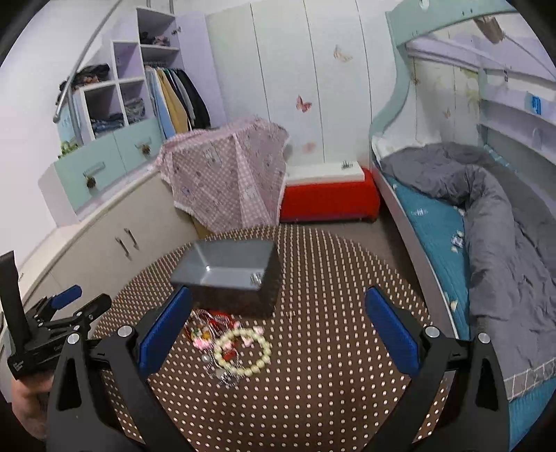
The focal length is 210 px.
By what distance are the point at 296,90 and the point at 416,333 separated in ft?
5.471

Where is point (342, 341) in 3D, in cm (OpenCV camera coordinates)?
(7.9, 13.8, 22.5)

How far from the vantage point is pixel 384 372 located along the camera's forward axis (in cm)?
17.8

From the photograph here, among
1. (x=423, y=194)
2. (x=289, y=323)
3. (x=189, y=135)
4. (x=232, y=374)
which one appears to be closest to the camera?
(x=232, y=374)

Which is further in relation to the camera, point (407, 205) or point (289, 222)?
point (289, 222)

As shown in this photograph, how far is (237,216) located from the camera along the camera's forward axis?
3.717ft

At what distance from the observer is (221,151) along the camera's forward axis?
97.3 centimetres

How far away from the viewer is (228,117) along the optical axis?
1543 millimetres

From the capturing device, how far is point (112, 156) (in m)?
0.771

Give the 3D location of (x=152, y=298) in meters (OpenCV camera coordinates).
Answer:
(-0.229, 0.132, 0.331)

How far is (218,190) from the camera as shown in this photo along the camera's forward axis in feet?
3.564

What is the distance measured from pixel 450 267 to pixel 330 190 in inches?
37.91

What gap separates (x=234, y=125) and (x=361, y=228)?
1.138 meters

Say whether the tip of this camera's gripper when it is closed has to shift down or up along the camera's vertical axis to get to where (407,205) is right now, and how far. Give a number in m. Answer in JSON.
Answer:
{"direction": "up", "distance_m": 0.141}

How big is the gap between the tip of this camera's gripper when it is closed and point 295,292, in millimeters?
186

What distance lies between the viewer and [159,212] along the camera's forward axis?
3.321 ft

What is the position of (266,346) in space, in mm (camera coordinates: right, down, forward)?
(-13, 146, 233)

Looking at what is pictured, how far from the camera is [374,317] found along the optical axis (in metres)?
0.095

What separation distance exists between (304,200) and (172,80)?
126.2 cm

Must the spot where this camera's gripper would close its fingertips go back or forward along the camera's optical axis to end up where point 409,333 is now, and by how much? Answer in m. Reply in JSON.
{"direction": "back", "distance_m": 0.065}

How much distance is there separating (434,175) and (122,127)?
1684mm

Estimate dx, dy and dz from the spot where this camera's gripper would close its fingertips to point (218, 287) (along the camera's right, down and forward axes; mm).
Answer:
(-73, 37, 119)

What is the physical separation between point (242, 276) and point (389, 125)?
5.279 feet

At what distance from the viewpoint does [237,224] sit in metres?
1.159

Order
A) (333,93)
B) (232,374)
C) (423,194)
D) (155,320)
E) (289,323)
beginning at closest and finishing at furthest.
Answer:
(155,320)
(232,374)
(289,323)
(423,194)
(333,93)

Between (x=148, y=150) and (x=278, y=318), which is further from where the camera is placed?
(x=148, y=150)
